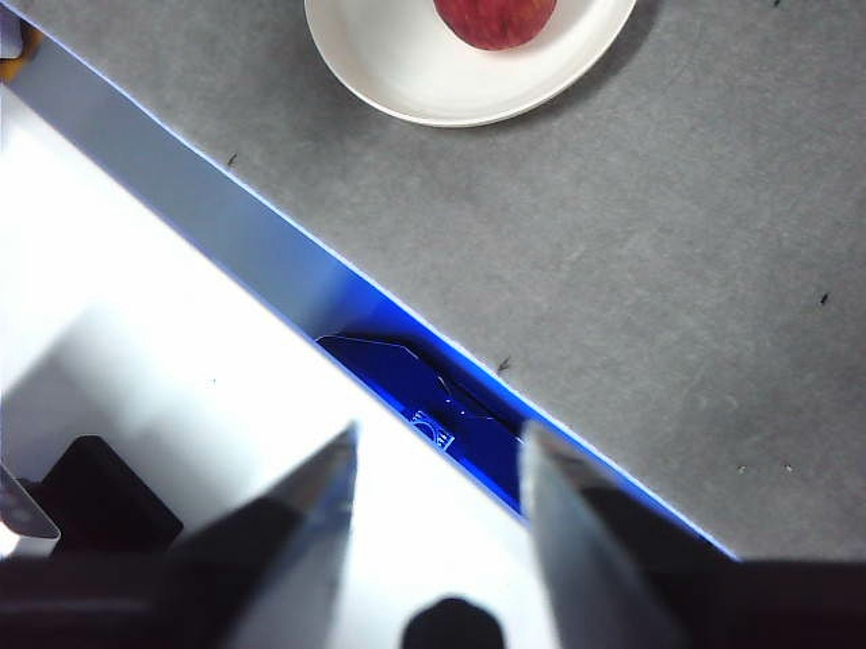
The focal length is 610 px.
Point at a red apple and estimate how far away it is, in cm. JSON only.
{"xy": [485, 23], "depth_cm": 32.4}
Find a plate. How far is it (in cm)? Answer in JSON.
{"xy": [393, 50], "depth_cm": 37.9}
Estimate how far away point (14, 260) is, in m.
0.427
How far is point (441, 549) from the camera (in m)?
0.348
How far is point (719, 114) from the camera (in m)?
0.329
